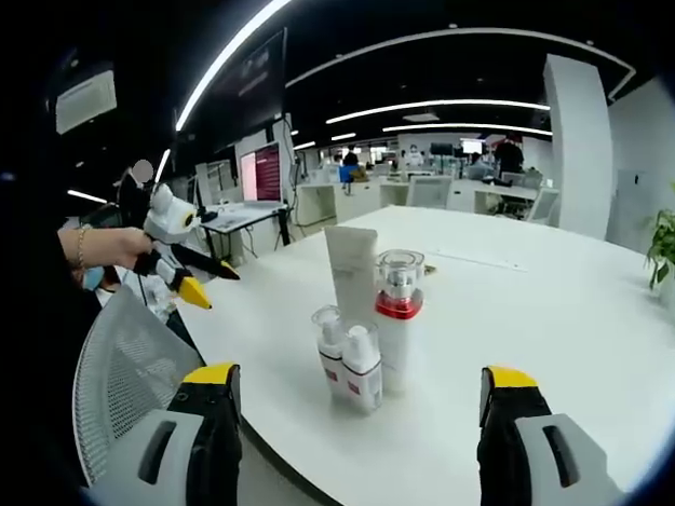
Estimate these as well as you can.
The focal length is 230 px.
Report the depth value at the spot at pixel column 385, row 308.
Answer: 189 mm from the camera.
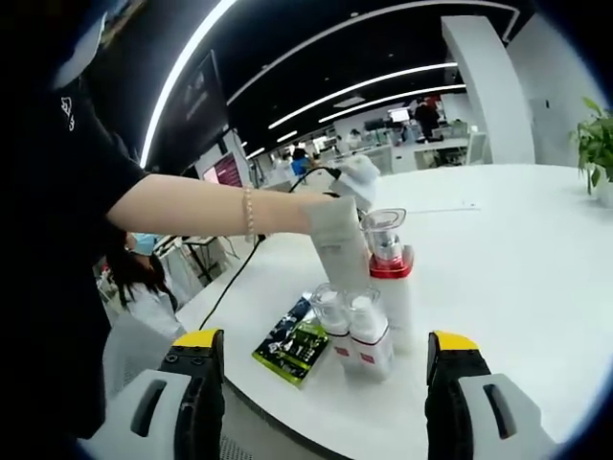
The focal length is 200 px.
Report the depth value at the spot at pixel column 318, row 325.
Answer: 287 mm from the camera.
